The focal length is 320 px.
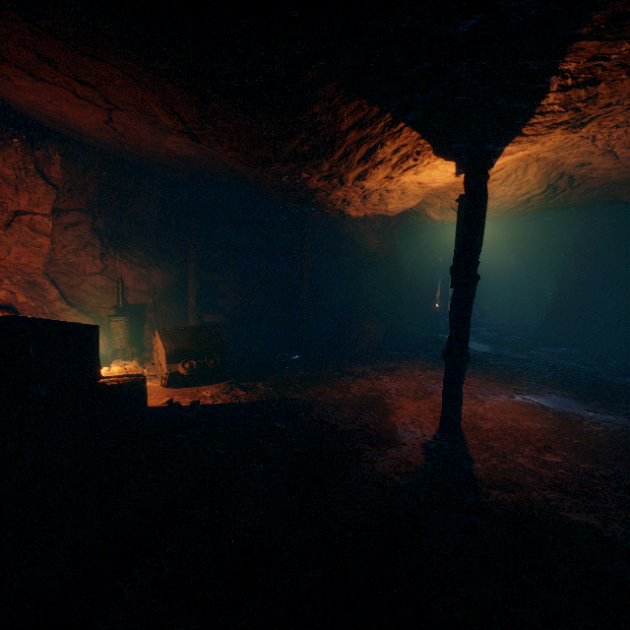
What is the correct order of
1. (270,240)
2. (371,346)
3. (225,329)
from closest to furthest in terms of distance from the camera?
1. (270,240)
2. (371,346)
3. (225,329)

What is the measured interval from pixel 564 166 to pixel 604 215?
20.3ft

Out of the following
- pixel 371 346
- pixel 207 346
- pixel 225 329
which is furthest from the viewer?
pixel 225 329

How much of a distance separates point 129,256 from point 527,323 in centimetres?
2042

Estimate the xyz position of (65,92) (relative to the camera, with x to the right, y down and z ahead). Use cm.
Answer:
(-344, -307, 434)

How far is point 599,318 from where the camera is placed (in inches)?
512

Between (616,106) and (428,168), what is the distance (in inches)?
108

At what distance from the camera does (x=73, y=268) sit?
8.43 meters

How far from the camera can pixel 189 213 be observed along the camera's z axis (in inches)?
372

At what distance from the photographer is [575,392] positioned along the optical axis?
785 cm

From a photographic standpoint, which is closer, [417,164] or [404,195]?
[417,164]

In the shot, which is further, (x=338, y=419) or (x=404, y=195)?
(x=404, y=195)

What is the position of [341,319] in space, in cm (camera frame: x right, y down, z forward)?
(99, 17, 1193)

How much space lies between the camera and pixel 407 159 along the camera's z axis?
5887 mm

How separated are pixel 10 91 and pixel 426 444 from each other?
27.0ft

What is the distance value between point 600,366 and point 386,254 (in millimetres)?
8086

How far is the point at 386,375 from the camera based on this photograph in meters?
8.54

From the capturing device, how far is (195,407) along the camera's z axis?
6.22 metres

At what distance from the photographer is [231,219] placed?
382 inches

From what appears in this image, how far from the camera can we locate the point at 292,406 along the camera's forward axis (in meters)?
6.33

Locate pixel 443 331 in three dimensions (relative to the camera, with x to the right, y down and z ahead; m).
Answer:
(6.44, 0.81, 15.80)

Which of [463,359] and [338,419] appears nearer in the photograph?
[463,359]

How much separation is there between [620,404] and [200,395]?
9.52m
